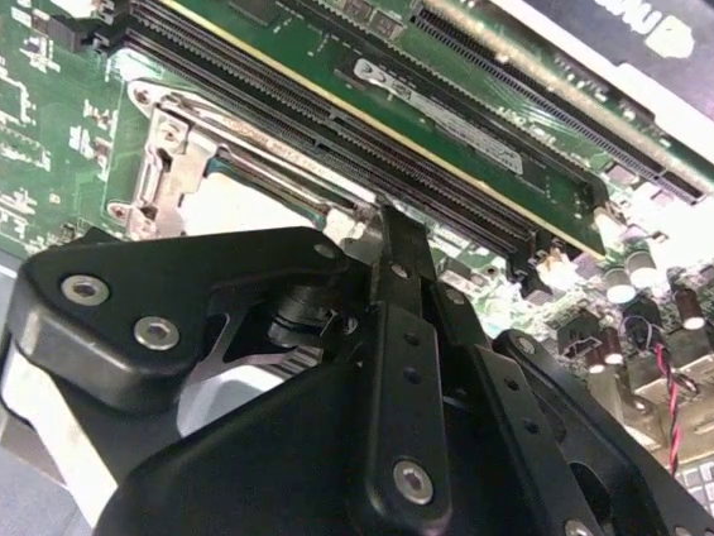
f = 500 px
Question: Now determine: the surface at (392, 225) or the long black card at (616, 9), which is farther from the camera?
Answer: the surface at (392, 225)

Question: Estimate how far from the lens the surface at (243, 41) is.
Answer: 0.10 metres

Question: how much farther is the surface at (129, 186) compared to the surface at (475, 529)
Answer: 0.11 metres

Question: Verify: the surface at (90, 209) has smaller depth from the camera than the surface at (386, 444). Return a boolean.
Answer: false

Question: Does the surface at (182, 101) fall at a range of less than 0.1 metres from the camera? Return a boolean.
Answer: false

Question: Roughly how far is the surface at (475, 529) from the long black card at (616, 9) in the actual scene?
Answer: 0.07 metres

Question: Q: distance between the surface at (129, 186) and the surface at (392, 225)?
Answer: 0.10 metres

